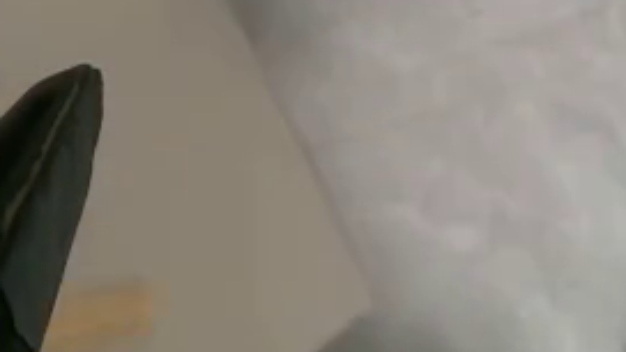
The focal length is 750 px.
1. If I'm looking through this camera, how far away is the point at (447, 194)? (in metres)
approx. 0.684 m
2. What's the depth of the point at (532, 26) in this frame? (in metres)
approx. 0.675 m
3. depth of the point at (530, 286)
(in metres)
approx. 0.661 m
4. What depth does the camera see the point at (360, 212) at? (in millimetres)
approx. 704 mm
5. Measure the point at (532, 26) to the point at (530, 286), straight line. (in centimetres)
approx. 23.3 cm
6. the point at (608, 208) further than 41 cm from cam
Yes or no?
yes
